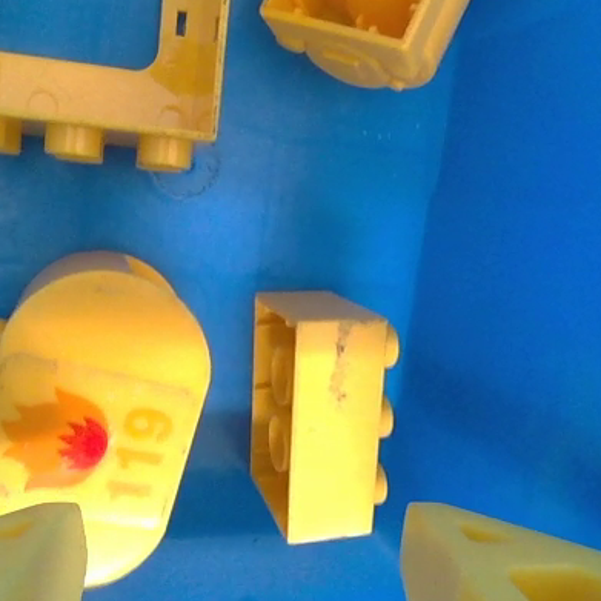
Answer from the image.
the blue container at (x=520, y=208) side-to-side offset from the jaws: 56 mm right
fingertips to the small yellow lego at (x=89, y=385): 38 mm
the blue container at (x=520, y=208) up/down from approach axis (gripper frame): 38 mm up
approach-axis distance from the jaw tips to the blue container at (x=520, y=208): 52 mm
